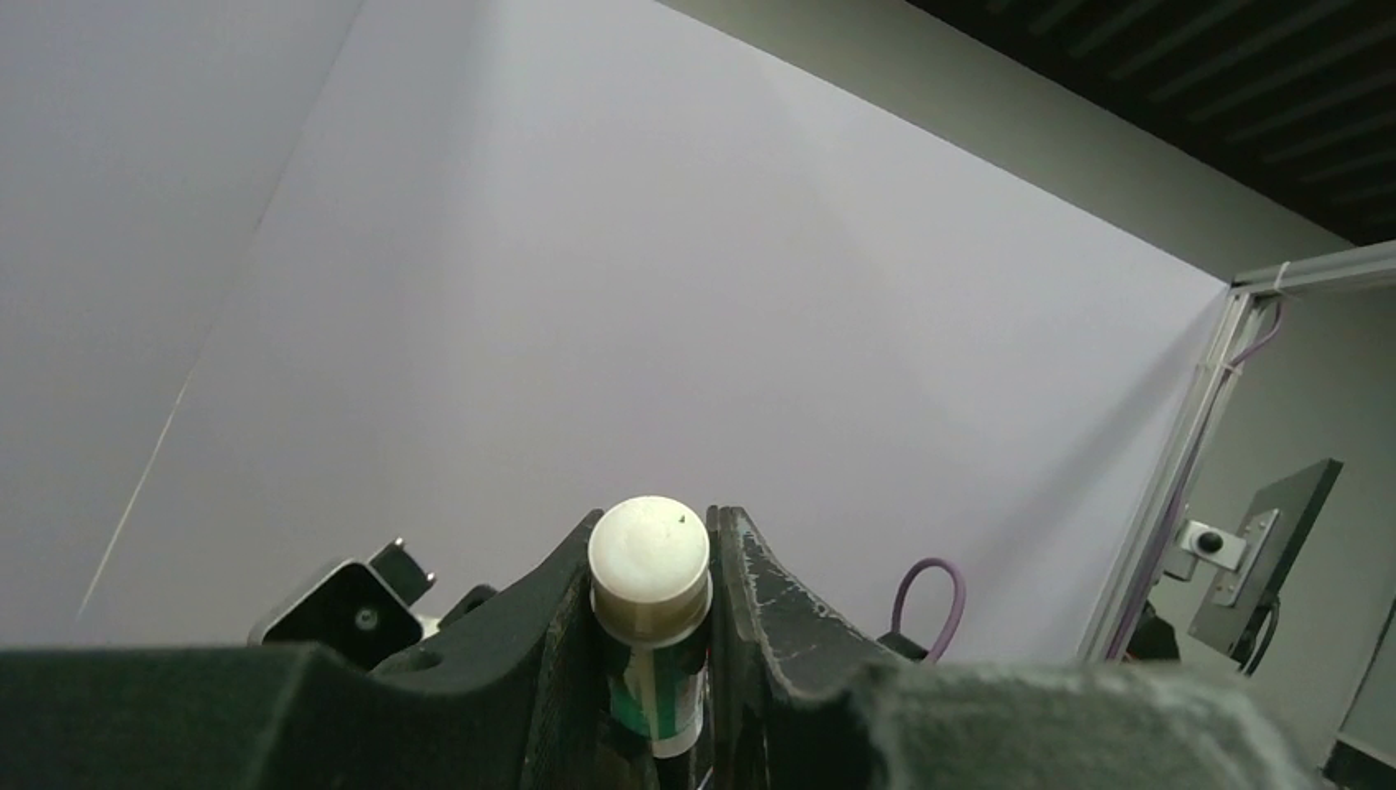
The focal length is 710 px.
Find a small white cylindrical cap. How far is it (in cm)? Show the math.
Position in the image: (647, 550)
Edge pixels: (647, 496), (651, 644)
Apparent span = √((651 − 647)² + (644 − 496)²) = 148 px
True span ≈ 2.3 cm
Depth = focal length × true span ÷ apparent span = 710 × 2.3 ÷ 148 = 11.0 cm
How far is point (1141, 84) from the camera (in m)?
2.279
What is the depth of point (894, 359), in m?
0.790
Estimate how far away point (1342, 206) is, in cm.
244.8
